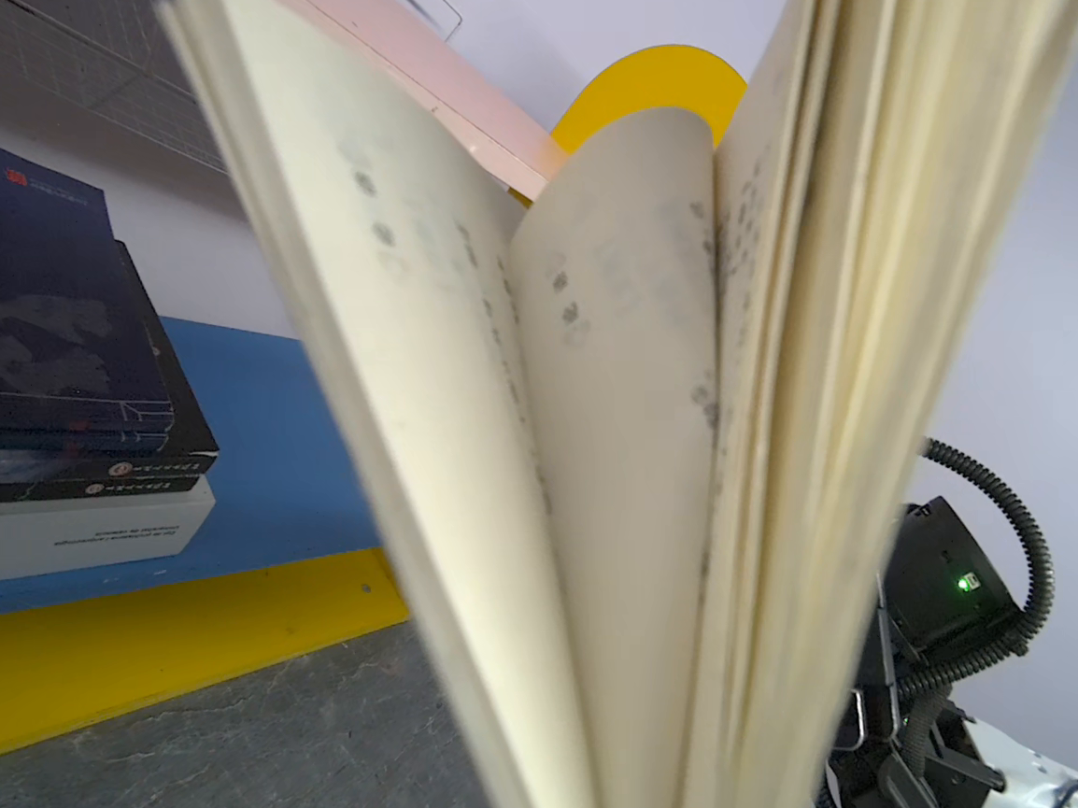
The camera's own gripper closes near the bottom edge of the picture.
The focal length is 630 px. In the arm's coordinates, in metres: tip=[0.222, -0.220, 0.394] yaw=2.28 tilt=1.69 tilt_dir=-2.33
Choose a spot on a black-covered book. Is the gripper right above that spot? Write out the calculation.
Black-covered book: pixel (20, 476)
Spot straight below the gripper: below the image
Error right in the image: about -0.162 m
Error up in the image: about 0.156 m
Image right, in the arm's axes = (cos(yaw), sin(yaw)) = (cos(2.28), sin(2.28)) = (-0.651, 0.759)
Image up, in the arm's axes = (-sin(yaw), cos(yaw)) = (-0.759, -0.651)
Move = error right * image right + error up * image up = -0.162 * (-0.651, 0.759) + 0.156 * (-0.759, -0.651) = (-0.013, -0.225) m
Target = tip + move = (0.222, -0.220) + (-0.013, -0.225) = (0.209, -0.445) m
Distance to move = sqrt((-0.013)^2 + (-0.225)^2) = 0.225 m
Lined up (within 0.02 m)? 0.225 >= 0.02, so no
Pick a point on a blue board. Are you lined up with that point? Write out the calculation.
Blue board: pixel (288, 512)
Spot straight below the gripper: below the image
Error right in the image: about -0.090 m
Error up in the image: about 0.297 m
Image right, in the arm's axes = (cos(yaw), sin(yaw)) = (cos(2.28), sin(2.28)) = (-0.651, 0.759)
Image up, in the arm's axes = (-sin(yaw), cos(yaw)) = (-0.759, -0.651)
Move = error right * image right + error up * image up = -0.090 * (-0.651, 0.759) + 0.297 * (-0.759, -0.651) = (-0.167, -0.262) m
Target = tip + move = (0.222, -0.220) + (-0.167, -0.262) = (0.055, -0.482) m
Distance to move = sqrt((-0.167)^2 + (-0.262)^2) = 0.311 m
Lined up (within 0.02 m)? 0.311 >= 0.02, so no
